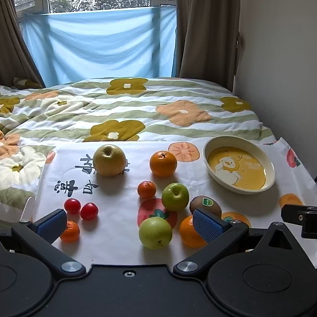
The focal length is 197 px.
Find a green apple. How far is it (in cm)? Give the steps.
Location: (155, 233)
Edge pixels: (138, 233), (172, 233)
Size in pixels = 172 - 138 = 34 px
Real size ≈ 5.3 cm
Depth = focal length × real size / size in pixels = 197 × 5.3 / 34 = 30.7 cm
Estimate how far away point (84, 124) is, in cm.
95.5
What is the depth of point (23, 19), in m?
1.128
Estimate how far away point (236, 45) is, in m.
1.167
